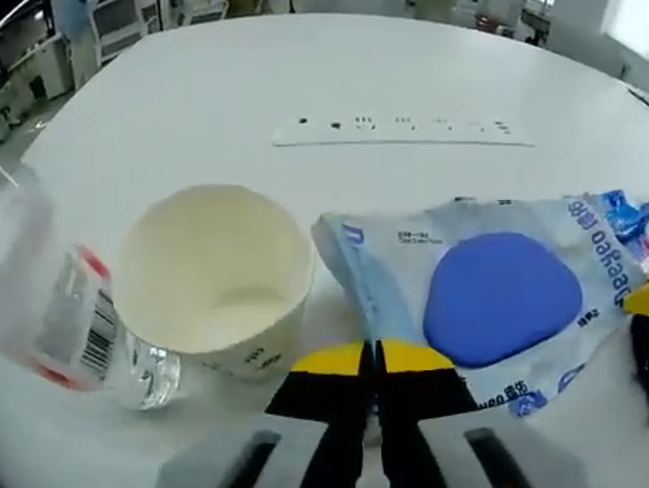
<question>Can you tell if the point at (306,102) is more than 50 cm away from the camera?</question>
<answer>no</answer>
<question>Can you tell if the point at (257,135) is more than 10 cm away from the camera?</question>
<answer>yes</answer>
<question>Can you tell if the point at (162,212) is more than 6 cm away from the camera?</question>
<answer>yes</answer>
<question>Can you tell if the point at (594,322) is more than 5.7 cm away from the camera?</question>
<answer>yes</answer>
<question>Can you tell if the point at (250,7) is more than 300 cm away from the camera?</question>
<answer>no</answer>
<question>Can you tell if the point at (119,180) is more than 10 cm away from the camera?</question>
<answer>yes</answer>
